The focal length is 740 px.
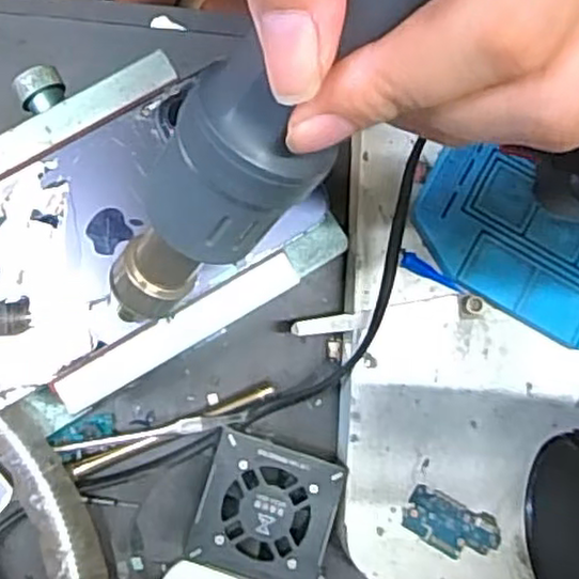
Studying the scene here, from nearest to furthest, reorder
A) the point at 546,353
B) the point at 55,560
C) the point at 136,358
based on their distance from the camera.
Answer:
1. the point at 136,358
2. the point at 55,560
3. the point at 546,353

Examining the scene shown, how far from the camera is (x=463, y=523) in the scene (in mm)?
327

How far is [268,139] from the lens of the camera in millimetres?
176

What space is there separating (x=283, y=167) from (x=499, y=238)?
0.577 feet

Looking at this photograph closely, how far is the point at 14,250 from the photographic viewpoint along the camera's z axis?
0.269 meters

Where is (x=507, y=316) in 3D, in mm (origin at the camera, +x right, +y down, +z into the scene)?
(95, 11, 337)

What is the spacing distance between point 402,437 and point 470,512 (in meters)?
0.041

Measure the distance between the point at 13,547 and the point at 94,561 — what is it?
0.140 feet

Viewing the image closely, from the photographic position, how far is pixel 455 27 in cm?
13.9

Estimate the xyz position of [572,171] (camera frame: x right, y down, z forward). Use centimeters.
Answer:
(8.5, -3.6, 23.1)

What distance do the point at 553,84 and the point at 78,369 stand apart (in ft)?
0.625

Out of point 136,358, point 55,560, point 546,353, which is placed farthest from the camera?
point 546,353

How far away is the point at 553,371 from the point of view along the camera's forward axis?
33.9cm

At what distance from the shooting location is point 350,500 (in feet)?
1.067

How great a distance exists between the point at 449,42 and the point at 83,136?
175 millimetres

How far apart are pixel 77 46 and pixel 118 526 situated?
22.9cm

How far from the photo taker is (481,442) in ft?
1.091

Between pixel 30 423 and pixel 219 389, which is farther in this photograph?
pixel 219 389

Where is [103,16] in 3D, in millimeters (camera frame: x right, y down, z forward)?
(-96, -141, 364)

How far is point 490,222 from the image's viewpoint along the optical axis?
331mm

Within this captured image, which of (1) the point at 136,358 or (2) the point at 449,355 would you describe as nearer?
(1) the point at 136,358

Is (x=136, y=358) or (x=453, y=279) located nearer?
(x=136, y=358)

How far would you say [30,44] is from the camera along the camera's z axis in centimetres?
34.6
